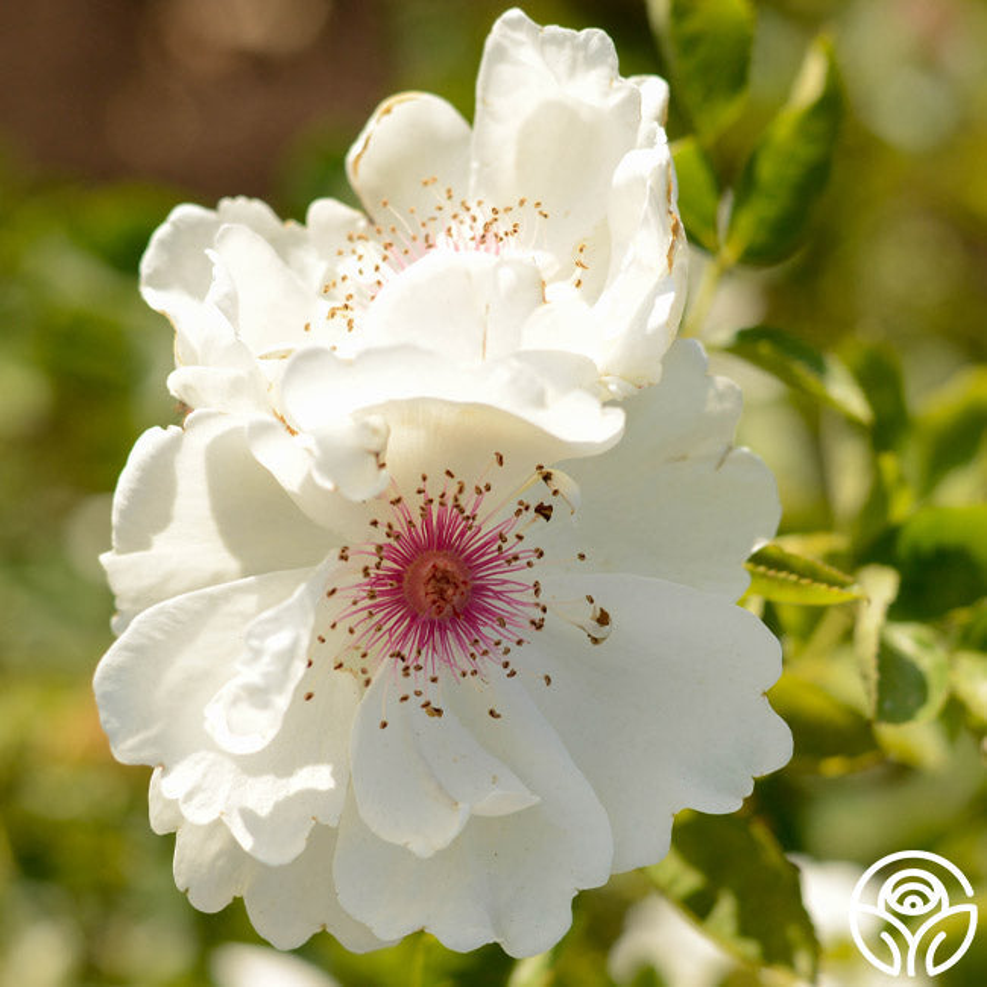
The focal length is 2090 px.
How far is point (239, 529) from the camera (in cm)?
27.2
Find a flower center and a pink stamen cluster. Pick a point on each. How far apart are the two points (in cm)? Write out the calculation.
Flower center: pixel (442, 585), depth ≈ 29.3 cm
Pink stamen cluster: pixel (427, 237), depth ≈ 30.2 cm
Gap in the image plane ≈ 5.0 cm
Depth gap = 30.2 − 29.3 = 0.9 cm
Distance = √(gap in the image plane² + depth gap²) = √(5.0² + 0.9²) = 5.1 cm
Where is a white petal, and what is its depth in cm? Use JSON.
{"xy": [453, 410], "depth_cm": 26.0}
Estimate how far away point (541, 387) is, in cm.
25.2
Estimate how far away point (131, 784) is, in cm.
44.7
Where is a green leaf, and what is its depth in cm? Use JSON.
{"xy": [788, 166], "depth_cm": 31.7}
